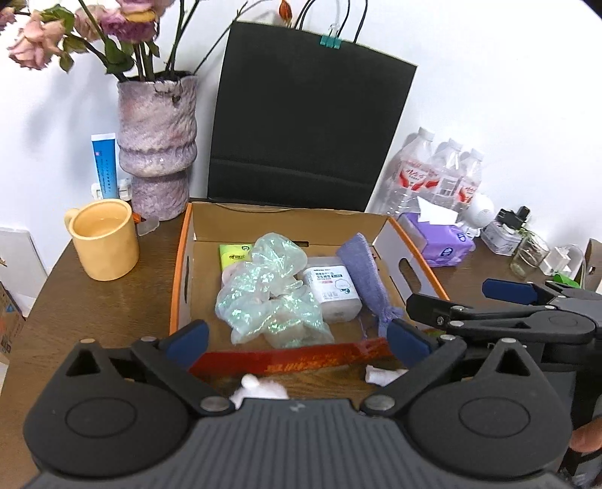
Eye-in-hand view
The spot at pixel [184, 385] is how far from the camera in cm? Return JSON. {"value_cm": 6.5}
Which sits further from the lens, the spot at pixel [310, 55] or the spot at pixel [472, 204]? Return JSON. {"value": "spot at pixel [472, 204]"}
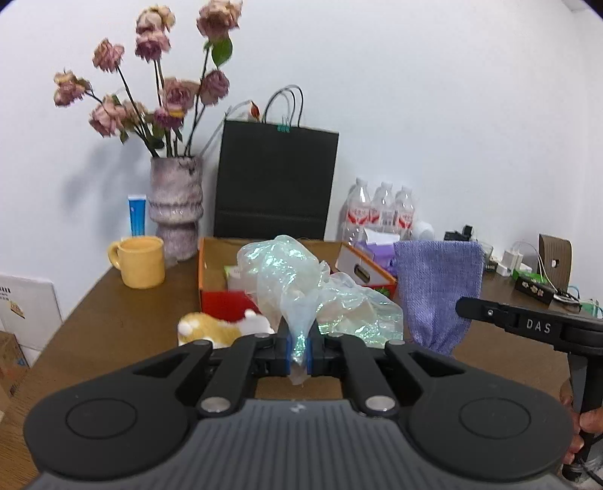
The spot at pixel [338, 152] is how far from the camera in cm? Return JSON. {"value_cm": 71.2}
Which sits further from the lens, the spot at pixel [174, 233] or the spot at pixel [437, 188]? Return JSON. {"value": "spot at pixel [437, 188]"}
